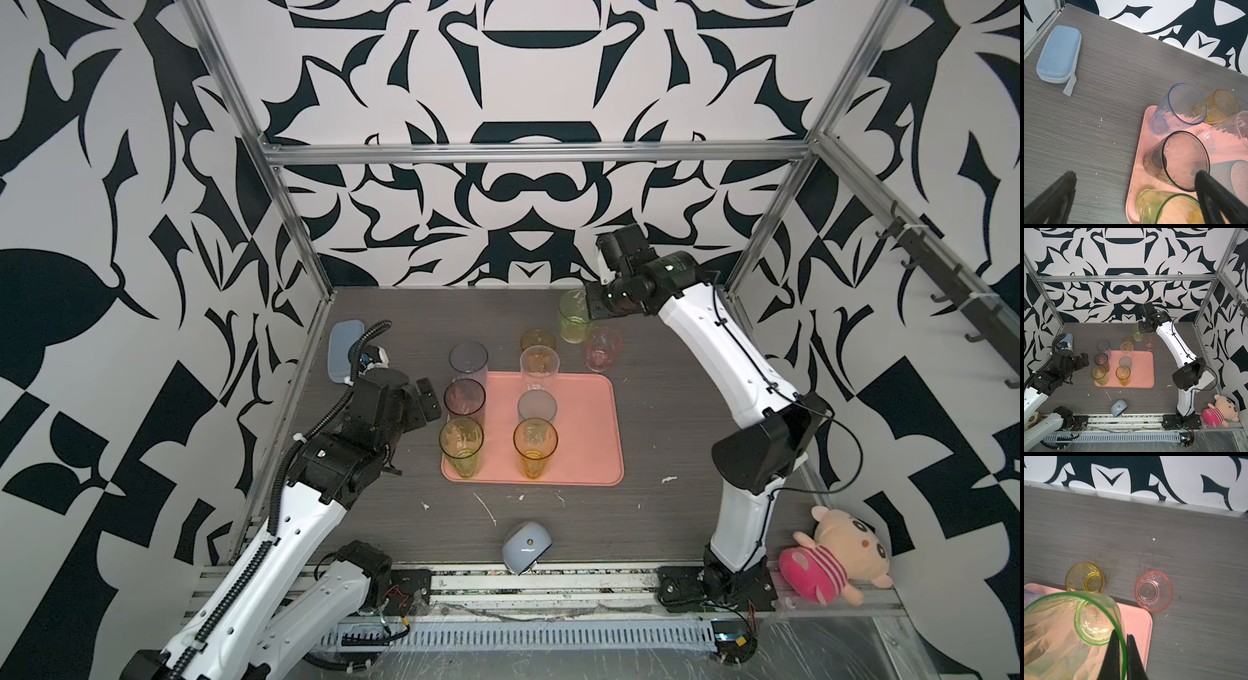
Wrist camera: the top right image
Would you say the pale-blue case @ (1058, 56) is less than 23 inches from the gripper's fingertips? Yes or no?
Yes

